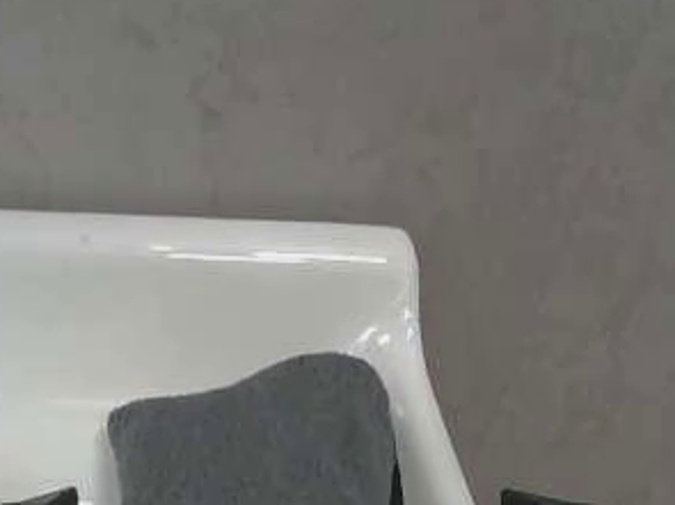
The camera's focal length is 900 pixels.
**Question:** Quick check: how far is the spot at pixel (220, 426) from the spot at pixel (531, 455), in m? Digits only.
**Answer:** 0.26

**Question:** For my depth test, please say which of the spot at pixel (220, 426) and the spot at pixel (531, 325) is the farther object.
**Answer:** spot at pixel (531, 325)

**Question:** Find the depth of the spot at pixel (531, 455). (in m) Digits only.
**Answer:** 0.49

**Question:** Estimate the camera's range to the spot at pixel (609, 332). (in m) Digits only.
**Answer:** 0.44

**Question:** Does the gap between the lens and the spot at pixel (467, 469) exceed 0.8 m? True or false?
**Answer:** False.

